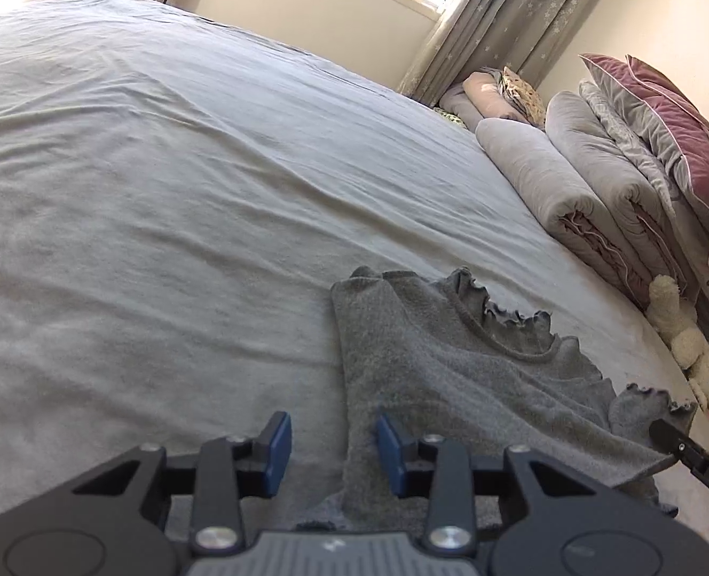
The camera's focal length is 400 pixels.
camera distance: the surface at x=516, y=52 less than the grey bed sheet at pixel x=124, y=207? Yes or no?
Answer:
no
